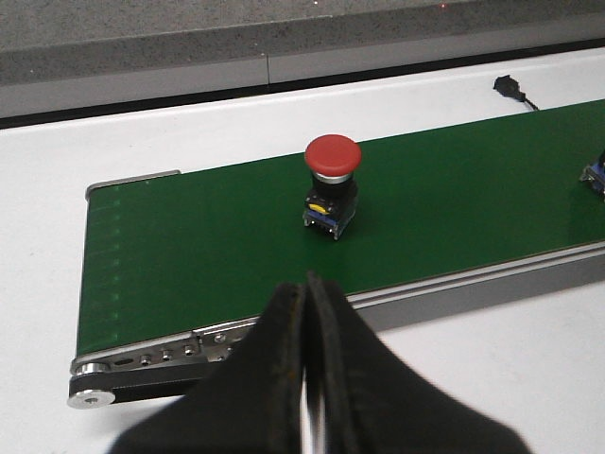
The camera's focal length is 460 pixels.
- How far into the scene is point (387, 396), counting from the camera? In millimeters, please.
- Roughly 65 mm.
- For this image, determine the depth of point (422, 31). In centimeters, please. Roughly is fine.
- 56 cm, roughly.
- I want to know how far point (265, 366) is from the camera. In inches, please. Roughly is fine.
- Looks like 3 in.
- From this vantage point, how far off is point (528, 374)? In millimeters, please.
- The depth is 361 mm.
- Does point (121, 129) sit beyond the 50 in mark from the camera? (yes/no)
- No.
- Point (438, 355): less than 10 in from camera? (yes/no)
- No.
